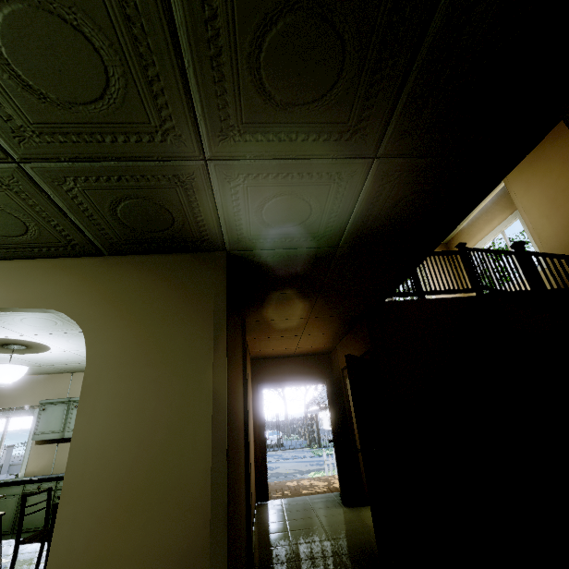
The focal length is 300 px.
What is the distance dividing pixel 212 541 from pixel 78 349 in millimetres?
4482

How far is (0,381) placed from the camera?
4.25 m

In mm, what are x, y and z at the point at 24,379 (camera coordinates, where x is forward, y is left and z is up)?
(6561, 5756, -2092)

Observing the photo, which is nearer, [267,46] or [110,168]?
[267,46]

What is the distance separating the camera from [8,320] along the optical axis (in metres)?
3.61

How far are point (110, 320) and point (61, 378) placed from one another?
19.5 ft

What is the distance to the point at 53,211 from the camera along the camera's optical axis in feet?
6.46

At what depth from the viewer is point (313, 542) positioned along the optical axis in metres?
3.74

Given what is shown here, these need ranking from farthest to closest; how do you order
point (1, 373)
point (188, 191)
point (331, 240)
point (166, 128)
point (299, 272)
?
point (1, 373) > point (299, 272) > point (331, 240) > point (188, 191) > point (166, 128)

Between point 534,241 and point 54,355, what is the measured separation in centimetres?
892

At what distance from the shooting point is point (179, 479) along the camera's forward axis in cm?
188

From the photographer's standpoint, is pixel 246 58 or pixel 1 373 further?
pixel 1 373

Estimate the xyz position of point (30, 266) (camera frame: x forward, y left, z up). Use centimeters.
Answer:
(243, 209, 15)

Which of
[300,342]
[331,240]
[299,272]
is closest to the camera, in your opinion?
[331,240]

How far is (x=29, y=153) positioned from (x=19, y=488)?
6.66 meters

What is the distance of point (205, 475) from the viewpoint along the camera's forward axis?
1893 mm

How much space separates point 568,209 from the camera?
486cm

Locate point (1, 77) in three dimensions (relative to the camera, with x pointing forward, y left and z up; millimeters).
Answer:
(1224, 1174, 860)

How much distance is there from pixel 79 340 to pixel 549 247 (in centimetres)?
799

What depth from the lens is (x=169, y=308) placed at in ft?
7.70

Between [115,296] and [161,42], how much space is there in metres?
1.81

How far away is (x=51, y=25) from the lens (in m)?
1.09

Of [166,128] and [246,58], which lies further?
[166,128]
